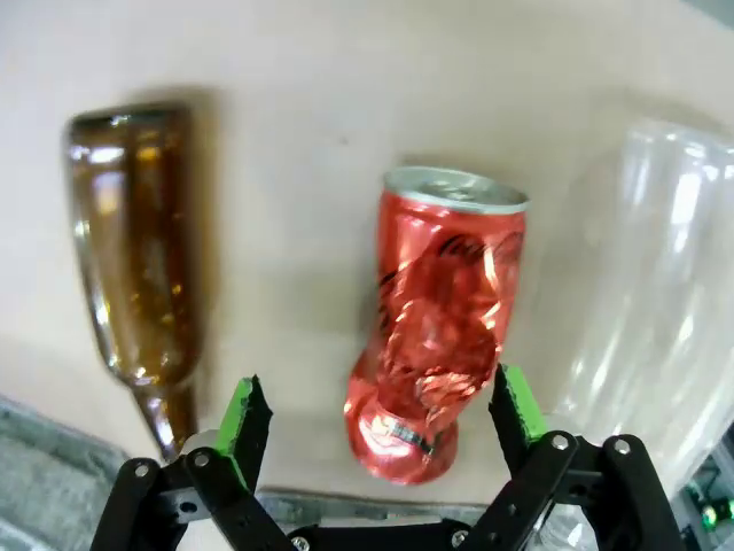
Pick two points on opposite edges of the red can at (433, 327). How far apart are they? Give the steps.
True span ~ 4.6 cm
Endpoints: (378, 318), (504, 340)
Apparent span = sqrt((504 - 378)**2 + (340 - 318)**2) = 128 px
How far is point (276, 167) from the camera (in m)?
0.162
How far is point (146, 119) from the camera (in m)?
0.120
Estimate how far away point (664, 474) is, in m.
0.241
